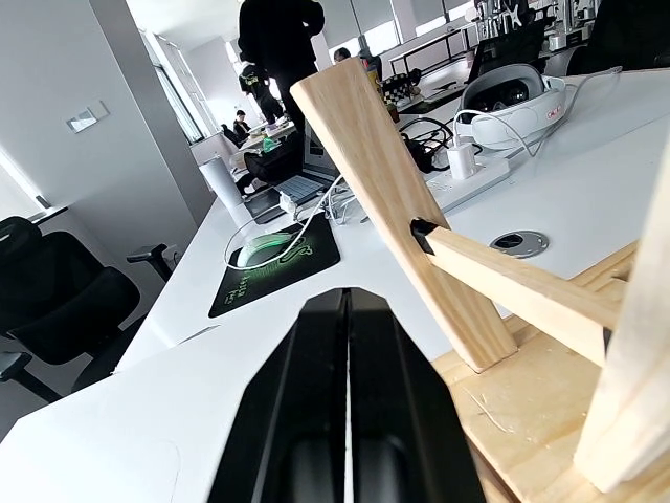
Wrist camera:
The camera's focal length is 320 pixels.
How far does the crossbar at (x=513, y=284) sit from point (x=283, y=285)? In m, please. About 0.425m.
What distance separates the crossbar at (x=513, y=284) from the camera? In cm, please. About 12.1cm.
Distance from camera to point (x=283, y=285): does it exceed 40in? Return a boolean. False
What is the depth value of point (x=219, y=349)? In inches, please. About 16.6in.
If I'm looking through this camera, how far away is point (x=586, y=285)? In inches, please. About 9.4in.
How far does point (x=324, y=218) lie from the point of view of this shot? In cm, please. About 70.3cm.
